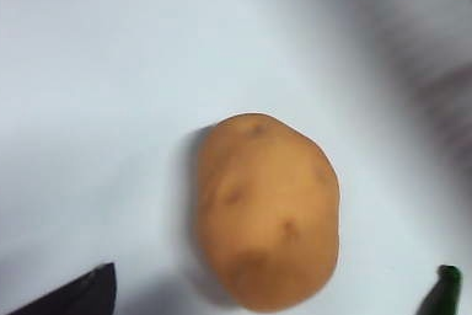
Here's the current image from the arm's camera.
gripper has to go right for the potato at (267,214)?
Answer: Nope.
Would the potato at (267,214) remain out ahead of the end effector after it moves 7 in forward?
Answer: Nope.
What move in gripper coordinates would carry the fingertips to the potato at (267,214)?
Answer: 0.6 in left, 1.0 in down, 3.6 in forward.
